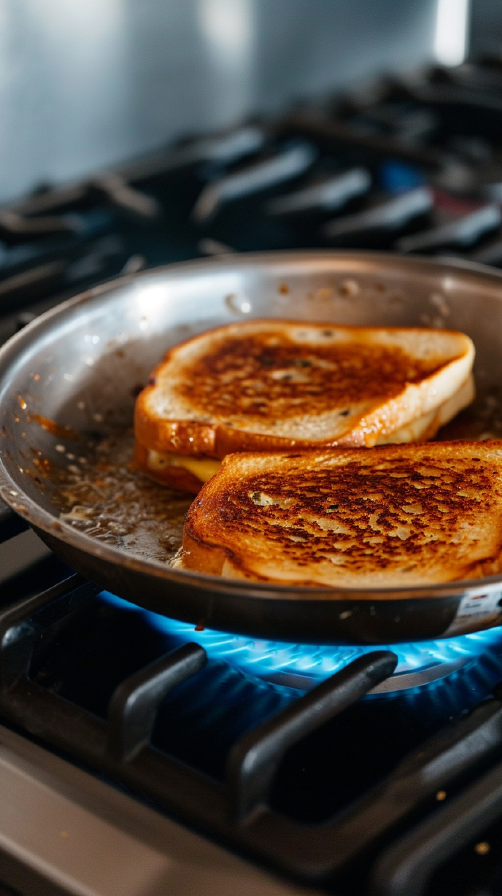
So how far away from us is the toasted bread slice at x=296, y=391 in this picture (centimetres)? -> ~50.0 centimeters.
Figure out the length of the toasted bread slice at x=296, y=391. I need it in centimetres. -> ~12.5 centimeters.
